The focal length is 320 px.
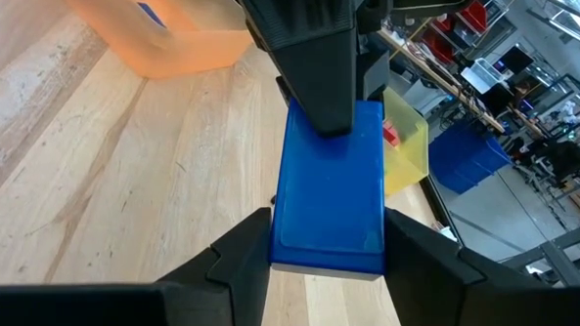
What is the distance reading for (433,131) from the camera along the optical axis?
3.483 metres

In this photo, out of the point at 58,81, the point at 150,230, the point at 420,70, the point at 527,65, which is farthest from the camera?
the point at 527,65

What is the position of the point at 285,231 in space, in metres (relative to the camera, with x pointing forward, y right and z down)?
(0.095, -0.001, 0.021)

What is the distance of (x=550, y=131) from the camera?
15.394ft

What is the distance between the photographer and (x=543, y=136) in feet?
15.341

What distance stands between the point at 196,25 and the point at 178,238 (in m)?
0.356

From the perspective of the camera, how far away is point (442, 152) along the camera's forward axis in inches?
130.59

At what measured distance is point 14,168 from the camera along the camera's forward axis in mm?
205

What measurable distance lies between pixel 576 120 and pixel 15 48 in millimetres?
6124

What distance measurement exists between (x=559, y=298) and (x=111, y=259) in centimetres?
22.9

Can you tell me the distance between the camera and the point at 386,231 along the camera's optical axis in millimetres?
92

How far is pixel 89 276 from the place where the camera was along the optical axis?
0.191 meters

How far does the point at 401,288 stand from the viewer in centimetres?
8.4

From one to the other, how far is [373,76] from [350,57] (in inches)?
2.42

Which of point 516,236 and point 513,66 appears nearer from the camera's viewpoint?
point 516,236

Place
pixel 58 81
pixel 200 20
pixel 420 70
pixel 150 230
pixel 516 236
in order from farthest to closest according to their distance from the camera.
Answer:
pixel 516 236
pixel 420 70
pixel 200 20
pixel 58 81
pixel 150 230

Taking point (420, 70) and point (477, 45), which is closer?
point (420, 70)

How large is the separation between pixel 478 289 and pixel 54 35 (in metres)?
0.380

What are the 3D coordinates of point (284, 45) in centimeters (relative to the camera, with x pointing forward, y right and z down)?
(10.9, -0.2, -4.1)

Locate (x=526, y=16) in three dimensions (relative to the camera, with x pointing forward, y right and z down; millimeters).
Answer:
(4737, 3592, -2234)

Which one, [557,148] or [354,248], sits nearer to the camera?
[354,248]

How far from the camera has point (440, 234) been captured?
0.263ft

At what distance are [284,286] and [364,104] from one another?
203mm
